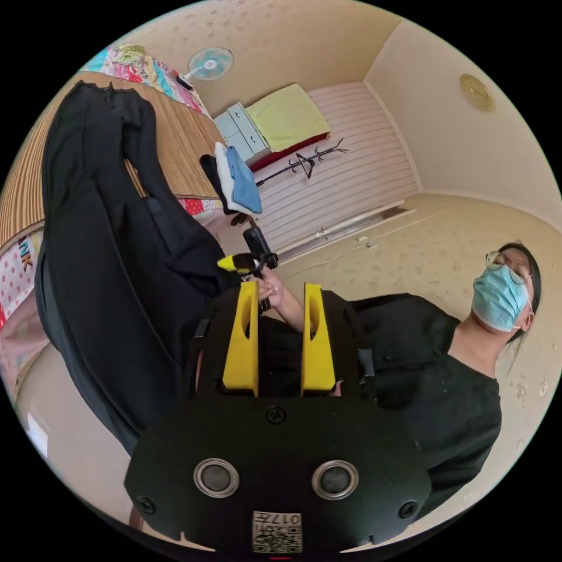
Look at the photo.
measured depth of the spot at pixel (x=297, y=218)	2.639 meters
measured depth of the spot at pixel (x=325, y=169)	2.161 meters
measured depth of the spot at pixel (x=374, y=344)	0.251 meters
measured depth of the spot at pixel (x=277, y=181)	2.341 meters
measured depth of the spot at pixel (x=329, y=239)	2.010 meters
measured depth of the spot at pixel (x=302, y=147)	1.953 meters
